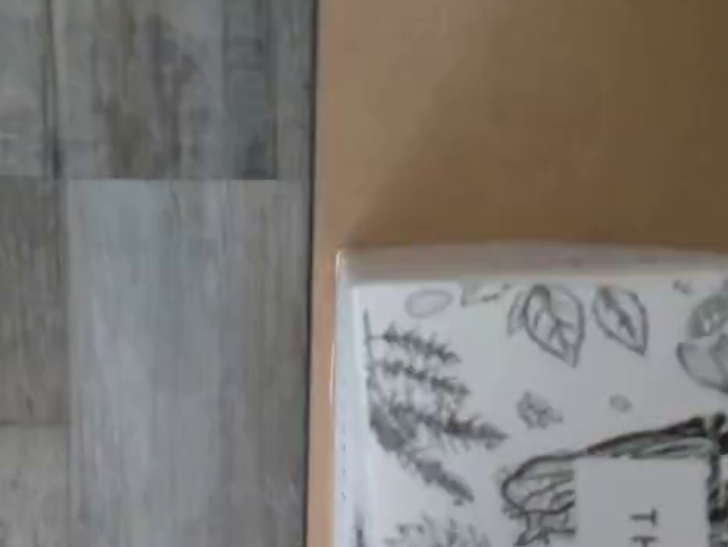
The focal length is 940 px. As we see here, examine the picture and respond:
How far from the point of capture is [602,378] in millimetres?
115

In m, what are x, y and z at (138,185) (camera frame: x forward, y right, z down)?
(0.364, -0.088, -0.034)

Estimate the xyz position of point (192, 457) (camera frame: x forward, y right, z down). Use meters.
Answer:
(0.370, -0.068, 0.072)

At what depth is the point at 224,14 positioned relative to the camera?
0.363m

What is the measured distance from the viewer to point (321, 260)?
295mm

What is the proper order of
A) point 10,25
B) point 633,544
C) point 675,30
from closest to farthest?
point 633,544, point 675,30, point 10,25

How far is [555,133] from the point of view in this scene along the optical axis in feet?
0.960

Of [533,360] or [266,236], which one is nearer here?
[533,360]

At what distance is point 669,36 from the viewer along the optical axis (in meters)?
0.291

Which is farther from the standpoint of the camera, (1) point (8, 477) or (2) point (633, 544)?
(1) point (8, 477)

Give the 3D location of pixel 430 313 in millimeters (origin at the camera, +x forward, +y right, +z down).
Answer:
(115, 8, 5)

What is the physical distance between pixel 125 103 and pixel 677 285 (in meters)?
0.287

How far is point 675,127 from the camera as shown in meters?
0.293

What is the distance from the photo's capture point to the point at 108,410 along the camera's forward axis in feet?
1.207

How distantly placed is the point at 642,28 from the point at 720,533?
0.210m

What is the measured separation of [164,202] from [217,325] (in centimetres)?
5.3

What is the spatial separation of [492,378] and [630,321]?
1.8 centimetres

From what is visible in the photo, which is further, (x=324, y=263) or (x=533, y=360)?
(x=324, y=263)

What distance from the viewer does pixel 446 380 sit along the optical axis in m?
0.115

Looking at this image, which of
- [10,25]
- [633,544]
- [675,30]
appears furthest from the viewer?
[10,25]

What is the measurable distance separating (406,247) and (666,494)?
0.175 m

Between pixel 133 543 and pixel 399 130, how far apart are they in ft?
0.649

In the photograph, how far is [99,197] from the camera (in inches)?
14.33
